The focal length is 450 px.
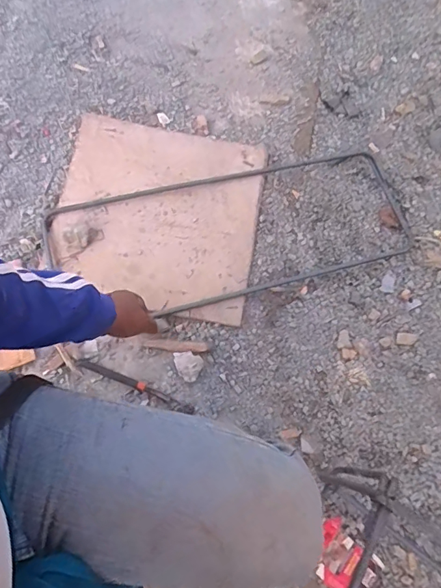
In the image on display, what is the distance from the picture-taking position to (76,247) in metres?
0.857

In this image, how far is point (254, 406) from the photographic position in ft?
2.615

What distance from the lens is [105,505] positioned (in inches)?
15.84

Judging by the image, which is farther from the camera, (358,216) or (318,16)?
(318,16)

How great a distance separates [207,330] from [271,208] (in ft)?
0.970

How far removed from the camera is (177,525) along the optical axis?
398mm

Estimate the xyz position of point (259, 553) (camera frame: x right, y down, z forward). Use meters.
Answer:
(0.035, 0.231, 0.400)

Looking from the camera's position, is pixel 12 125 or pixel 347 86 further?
pixel 347 86

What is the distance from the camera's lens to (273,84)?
3.503 feet

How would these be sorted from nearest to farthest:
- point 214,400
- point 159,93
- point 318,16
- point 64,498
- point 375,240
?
point 64,498
point 214,400
point 375,240
point 159,93
point 318,16

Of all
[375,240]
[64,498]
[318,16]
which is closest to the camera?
[64,498]

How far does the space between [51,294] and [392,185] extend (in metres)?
0.786

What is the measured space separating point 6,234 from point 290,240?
561mm

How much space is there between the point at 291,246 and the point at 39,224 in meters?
0.500

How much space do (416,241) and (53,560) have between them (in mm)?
839

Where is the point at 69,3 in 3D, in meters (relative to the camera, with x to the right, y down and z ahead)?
(-0.374, -0.721, 1.118)

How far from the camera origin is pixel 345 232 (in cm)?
93.6

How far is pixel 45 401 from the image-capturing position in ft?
1.502

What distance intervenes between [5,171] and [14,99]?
18.1 centimetres

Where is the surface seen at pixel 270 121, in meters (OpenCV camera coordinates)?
(0.115, -0.394, 1.029)

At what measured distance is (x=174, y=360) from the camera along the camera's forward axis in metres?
0.801

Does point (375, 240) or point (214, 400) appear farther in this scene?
point (375, 240)

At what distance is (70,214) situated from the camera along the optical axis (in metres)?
0.887
